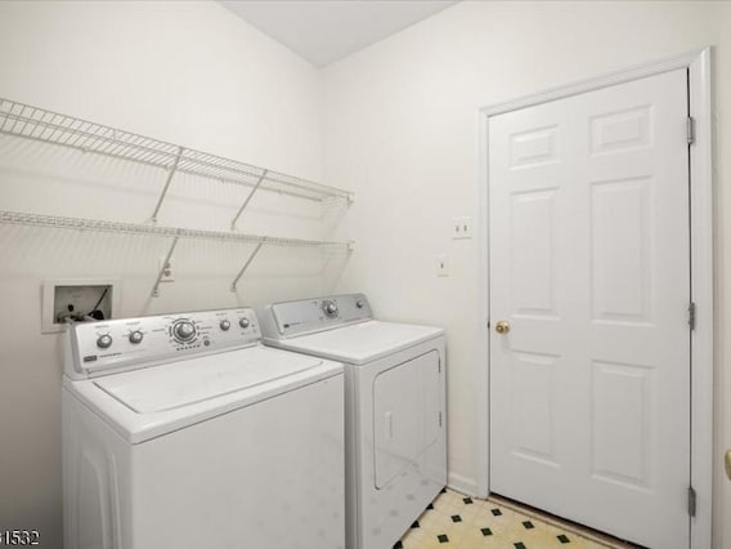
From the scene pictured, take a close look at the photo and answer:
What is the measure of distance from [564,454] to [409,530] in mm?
840

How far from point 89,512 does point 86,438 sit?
211 millimetres

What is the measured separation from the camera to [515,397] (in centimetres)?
182

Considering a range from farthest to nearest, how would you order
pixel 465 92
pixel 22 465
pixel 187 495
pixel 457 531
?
pixel 465 92
pixel 457 531
pixel 22 465
pixel 187 495

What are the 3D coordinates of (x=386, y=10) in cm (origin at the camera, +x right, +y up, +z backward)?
(13, 156, -208)

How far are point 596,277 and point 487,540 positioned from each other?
1319mm

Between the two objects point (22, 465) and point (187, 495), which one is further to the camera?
point (22, 465)

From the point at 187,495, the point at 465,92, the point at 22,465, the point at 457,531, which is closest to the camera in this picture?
the point at 187,495

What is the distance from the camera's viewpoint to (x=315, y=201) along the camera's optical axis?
2655 mm

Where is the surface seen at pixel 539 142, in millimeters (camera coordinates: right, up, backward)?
(884, 666, -1734)

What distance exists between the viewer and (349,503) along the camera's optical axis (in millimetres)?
1449

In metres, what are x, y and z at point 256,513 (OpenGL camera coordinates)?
(-0.33, -0.72, -1.08)

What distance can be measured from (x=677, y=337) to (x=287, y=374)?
62.4 inches

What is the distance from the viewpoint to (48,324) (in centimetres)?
145

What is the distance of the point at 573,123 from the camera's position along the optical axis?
1.64 m

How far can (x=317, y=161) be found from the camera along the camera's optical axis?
104 inches

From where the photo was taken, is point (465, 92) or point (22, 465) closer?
point (22, 465)

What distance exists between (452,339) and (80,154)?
1.99 m

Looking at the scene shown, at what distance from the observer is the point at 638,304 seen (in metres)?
1.49

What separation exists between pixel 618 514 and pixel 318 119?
2.94m

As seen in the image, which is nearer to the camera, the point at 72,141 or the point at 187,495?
the point at 187,495

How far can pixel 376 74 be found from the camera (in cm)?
237

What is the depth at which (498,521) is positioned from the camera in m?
1.72
